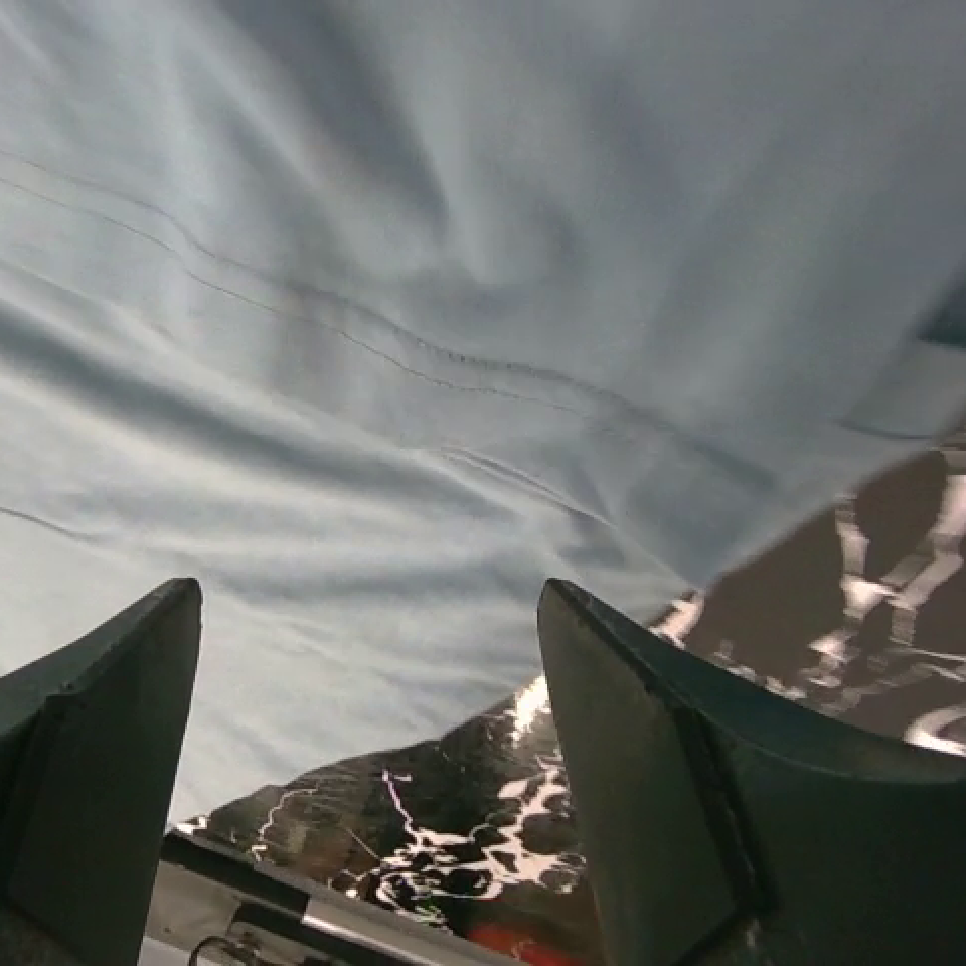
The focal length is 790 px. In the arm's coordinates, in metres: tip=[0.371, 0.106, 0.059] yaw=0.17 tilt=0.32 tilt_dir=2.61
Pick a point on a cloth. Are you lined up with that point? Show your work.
Cloth: at (375, 316)
Spot straight below the gripper: (419, 445)
Offset right in the image ≈ -0.011 m
Offset up in the image ≈ 0.032 m
Image right, in the arm's axes = (cos(yaw), sin(yaw)) = (cos(0.17), sin(0.17)) = (0.986, 0.169)
Image up, in the arm's axes = (-sin(yaw), cos(yaw)) = (-0.169, 0.986)
Move = offset right * image right + offset up * image up = -0.011 * (0.986, 0.169) + 0.032 * (-0.169, 0.986) = (-0.016, 0.030) m
Target = tip + move = (0.371, 0.106) + (-0.016, 0.030) = (0.355, 0.136) m
Length of the move = sqrt((-0.016)^2 + 0.030^2) = 0.034 m
Lined up (within 0.02 m)? 0.034 >= 0.02, so no
